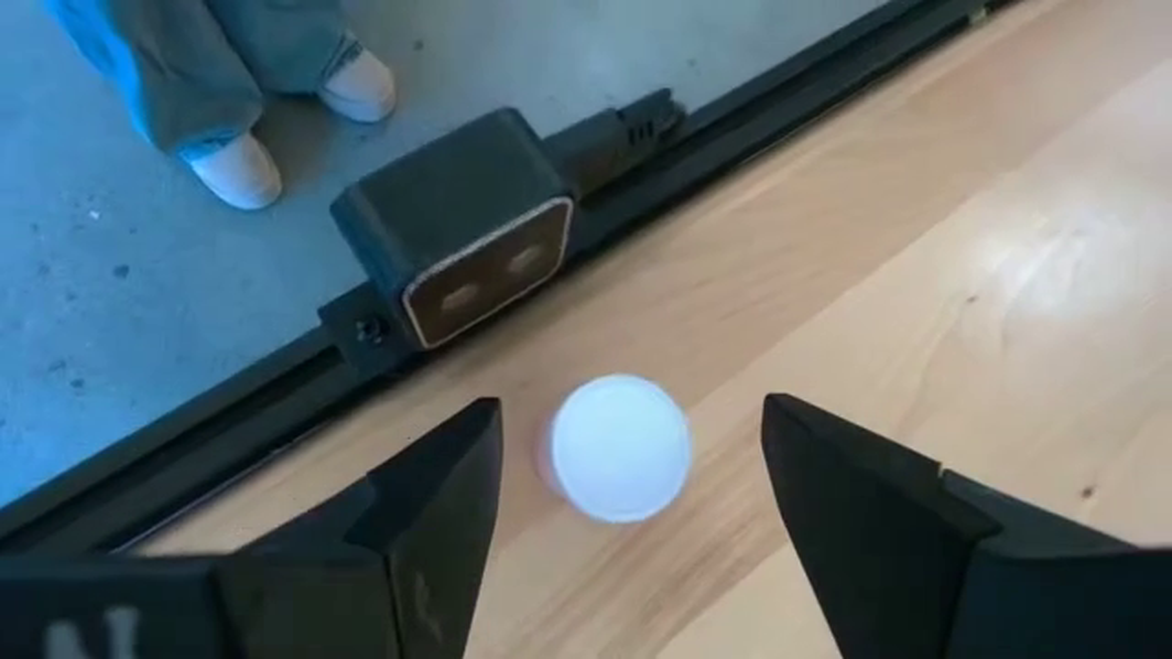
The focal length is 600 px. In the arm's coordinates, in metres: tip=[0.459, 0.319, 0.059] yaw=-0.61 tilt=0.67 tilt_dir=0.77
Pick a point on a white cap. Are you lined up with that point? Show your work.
White cap: pixel (619, 438)
Where the gripper would land if lowered straight down: (641, 428)
Offset right in the picture ~ -0.005 m
Offset up in the picture ~ -0.002 m
Picture right, in the arm's axes = (cos(yaw), sin(yaw)) = (cos(-0.61), sin(-0.61)) = (0.820, -0.573)
Picture up, in the arm's axes = (-sin(yaw), cos(yaw)) = (0.573, 0.820)
Move = offset right * picture right + offset up * picture up = -0.005 * (0.820, -0.573) + (-0.002) * (0.573, 0.820) = (-0.005, 0.001) m
Goal = tip + move = (0.459, 0.319) + (-0.005, 0.001) = (0.454, 0.320) m
Length of the move = sqrt((-0.005)**2 + 0.001**2) = 0.005 m
Lined up (within 0.02 m)? 0.005 < 0.02, so yes
